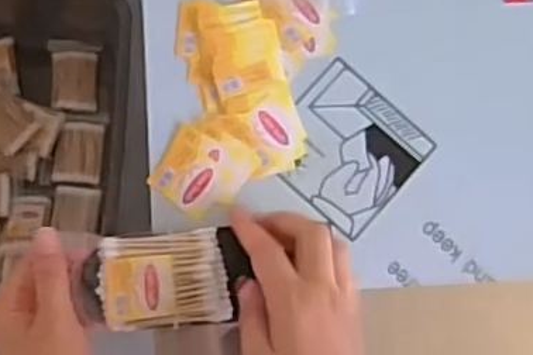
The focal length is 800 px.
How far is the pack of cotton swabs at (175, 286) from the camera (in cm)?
51.9
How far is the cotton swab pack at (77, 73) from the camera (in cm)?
98.0
